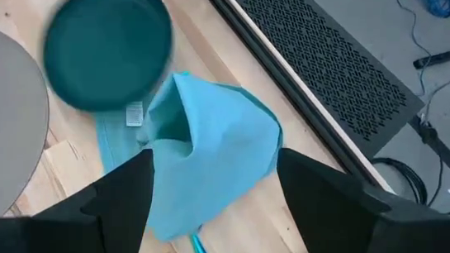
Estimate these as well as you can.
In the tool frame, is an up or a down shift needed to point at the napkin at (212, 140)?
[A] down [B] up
A
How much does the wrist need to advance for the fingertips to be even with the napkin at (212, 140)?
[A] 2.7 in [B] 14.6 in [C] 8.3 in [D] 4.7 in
D
